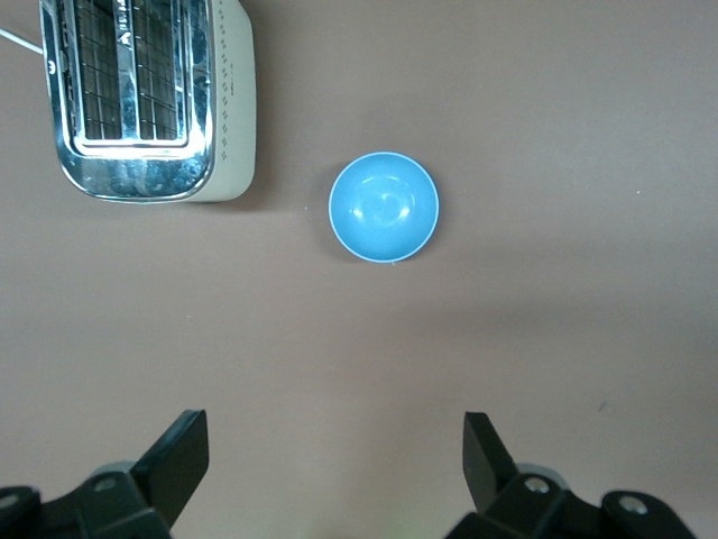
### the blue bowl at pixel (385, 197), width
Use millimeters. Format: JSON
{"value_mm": 135}

